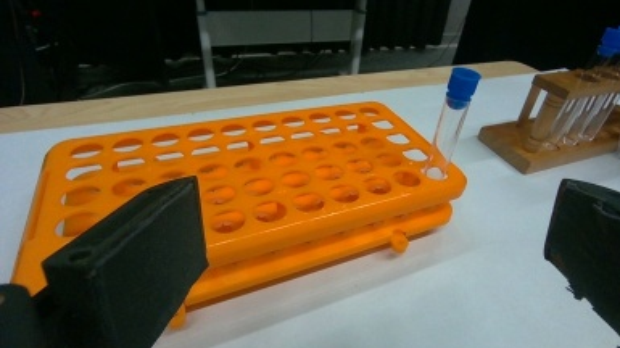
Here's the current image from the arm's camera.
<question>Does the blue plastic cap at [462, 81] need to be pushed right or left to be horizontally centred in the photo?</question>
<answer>left</answer>
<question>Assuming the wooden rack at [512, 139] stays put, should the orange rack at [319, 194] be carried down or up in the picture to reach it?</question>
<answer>up</answer>
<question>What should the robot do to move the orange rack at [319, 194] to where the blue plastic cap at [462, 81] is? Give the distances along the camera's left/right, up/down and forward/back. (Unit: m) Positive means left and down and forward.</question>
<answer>[-0.079, -0.062, -0.015]</answer>
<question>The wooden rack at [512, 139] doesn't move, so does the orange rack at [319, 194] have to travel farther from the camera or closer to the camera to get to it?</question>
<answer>farther</answer>
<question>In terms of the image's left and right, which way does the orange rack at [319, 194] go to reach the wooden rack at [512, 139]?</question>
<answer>right</answer>
